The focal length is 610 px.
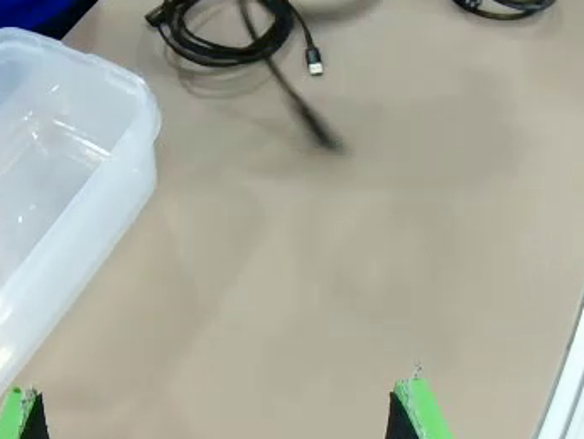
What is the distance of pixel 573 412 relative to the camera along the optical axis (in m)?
0.59

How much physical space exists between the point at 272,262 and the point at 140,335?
0.12m

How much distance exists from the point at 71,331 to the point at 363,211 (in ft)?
0.89

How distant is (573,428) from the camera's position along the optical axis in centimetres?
58.0

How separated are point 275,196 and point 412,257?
5.14 inches

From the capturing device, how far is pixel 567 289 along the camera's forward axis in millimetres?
497

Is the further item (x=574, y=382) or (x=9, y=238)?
(x=574, y=382)

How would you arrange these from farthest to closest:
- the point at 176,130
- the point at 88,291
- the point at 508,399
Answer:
the point at 176,130
the point at 88,291
the point at 508,399

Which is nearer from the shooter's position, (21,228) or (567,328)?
(567,328)

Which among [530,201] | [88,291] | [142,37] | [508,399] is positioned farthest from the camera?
[142,37]

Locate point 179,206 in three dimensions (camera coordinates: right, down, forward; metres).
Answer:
(-0.099, -0.011, 0.536)

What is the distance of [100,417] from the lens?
1.457 ft

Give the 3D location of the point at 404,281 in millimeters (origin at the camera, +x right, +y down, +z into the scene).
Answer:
(94, 50, 502)

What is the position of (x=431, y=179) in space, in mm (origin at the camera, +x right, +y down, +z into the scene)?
(128, -36, 550)

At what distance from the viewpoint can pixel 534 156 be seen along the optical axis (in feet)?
1.85

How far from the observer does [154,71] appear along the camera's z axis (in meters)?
0.61

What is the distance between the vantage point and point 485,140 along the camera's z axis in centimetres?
57.0

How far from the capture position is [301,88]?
60.1 centimetres

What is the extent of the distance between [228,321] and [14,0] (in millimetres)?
520

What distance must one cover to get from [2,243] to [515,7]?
600mm

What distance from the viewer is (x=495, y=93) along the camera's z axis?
0.60 meters

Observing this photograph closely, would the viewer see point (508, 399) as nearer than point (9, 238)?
Yes

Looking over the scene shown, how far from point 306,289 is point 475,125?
0.24 metres
